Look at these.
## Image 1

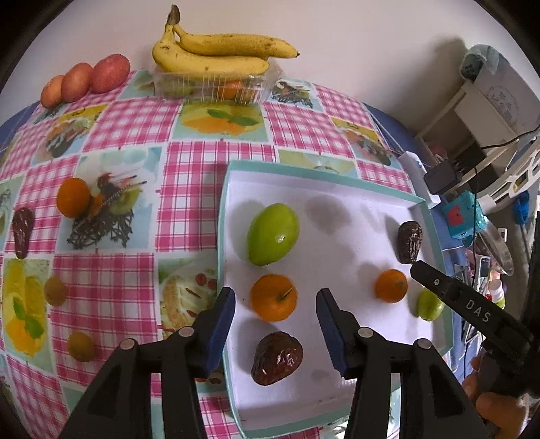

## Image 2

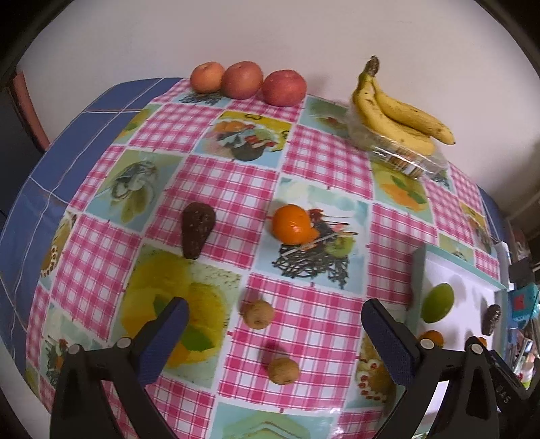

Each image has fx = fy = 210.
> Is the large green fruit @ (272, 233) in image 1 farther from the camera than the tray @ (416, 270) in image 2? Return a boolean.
False
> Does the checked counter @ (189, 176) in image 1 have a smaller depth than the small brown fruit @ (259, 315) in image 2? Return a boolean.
False
